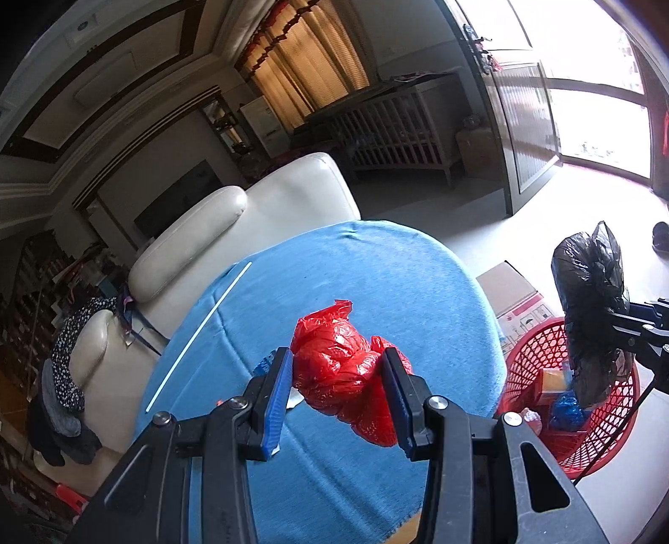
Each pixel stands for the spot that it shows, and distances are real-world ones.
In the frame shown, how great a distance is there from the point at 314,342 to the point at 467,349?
0.820 ft

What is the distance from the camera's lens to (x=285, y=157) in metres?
3.743

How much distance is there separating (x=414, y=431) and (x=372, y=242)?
1.707ft

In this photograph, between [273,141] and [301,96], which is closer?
[301,96]

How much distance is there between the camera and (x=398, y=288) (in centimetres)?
42.6

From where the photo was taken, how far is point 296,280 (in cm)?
59.7

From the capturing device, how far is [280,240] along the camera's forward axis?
0.893m

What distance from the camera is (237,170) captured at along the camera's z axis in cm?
422.2

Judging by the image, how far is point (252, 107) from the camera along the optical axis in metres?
3.678

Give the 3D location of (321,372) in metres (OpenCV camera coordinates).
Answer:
(-0.006, 0.044, 0.108)

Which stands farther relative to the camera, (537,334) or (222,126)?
(222,126)

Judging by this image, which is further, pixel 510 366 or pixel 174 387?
pixel 174 387

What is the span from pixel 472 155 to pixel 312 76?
235.3cm

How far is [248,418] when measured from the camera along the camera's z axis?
0.232 feet

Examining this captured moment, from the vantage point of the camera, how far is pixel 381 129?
1.902m

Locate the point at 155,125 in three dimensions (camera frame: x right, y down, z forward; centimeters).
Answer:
(-299.2, -253.5, 307.5)

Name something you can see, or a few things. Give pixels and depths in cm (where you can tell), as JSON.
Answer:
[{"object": "crumpled red plastic bag", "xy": [339, 370], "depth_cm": 10.9}, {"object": "red mesh basket", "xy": [609, 425]}, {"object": "black bag", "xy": [588, 294]}, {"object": "cream leather sofa", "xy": [234, 222], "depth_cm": 80.8}, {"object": "long white stick", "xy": [197, 331], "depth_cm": 64.6}]

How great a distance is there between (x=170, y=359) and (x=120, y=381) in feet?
1.278
